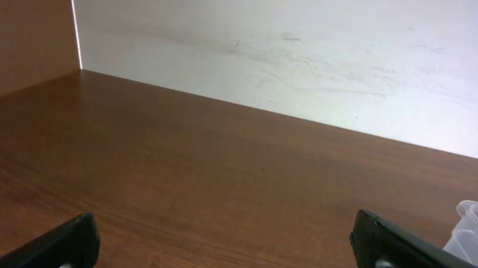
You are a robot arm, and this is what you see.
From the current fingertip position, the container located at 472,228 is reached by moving 22 cm to the right, 11 cm down and 10 cm forward.
